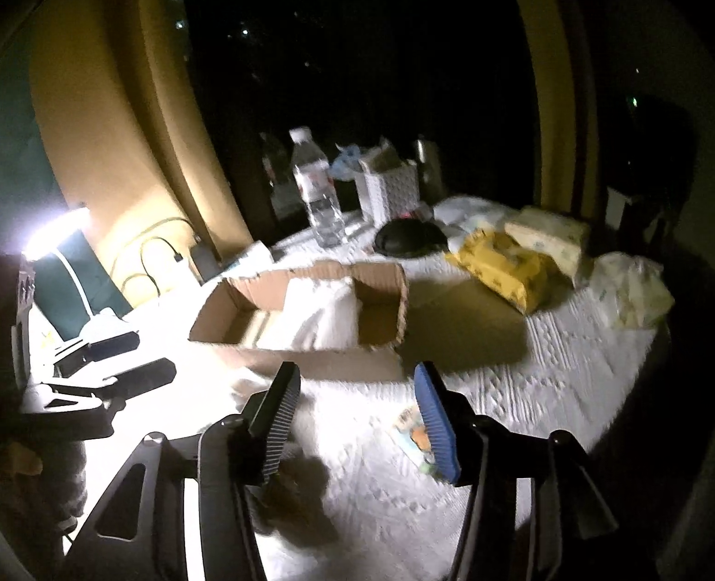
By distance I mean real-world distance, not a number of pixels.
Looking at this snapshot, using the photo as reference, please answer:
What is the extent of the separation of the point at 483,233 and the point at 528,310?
0.129m

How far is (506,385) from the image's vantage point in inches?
9.84

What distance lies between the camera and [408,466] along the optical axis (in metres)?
0.213

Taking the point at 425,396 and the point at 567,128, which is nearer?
the point at 425,396

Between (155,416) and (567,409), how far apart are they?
0.487 meters

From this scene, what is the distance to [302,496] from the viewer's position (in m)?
0.202

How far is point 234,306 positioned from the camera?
403mm

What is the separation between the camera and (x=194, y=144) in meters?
0.351

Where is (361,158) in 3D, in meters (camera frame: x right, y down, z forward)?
(0.007, -0.237, 0.470)

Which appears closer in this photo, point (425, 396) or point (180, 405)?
point (425, 396)

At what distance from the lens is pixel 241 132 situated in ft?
1.494

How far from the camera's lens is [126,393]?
0.114 m

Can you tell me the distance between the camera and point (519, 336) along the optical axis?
0.955 ft

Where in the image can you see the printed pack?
[414,436]

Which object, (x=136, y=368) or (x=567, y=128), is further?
(x=567, y=128)

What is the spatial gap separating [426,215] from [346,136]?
0.803 feet

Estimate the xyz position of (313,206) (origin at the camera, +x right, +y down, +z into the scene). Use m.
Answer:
(-0.076, -0.143, 0.469)

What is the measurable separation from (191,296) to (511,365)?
504mm
